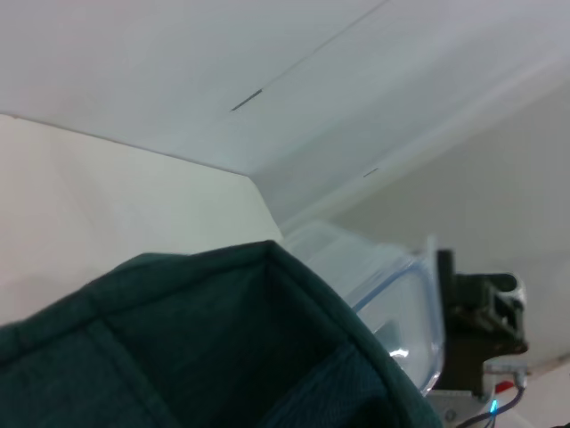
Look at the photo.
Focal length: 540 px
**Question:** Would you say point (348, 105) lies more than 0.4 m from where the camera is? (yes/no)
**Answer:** yes

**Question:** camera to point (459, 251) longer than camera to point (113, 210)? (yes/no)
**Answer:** yes

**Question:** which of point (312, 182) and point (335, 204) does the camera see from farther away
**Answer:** point (335, 204)

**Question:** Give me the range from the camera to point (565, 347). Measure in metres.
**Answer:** about 1.38 m

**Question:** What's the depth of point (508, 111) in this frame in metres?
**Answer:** about 1.31 m

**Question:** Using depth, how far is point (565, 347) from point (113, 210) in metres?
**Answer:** about 1.27 m

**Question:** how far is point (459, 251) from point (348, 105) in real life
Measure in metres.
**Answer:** about 0.77 m

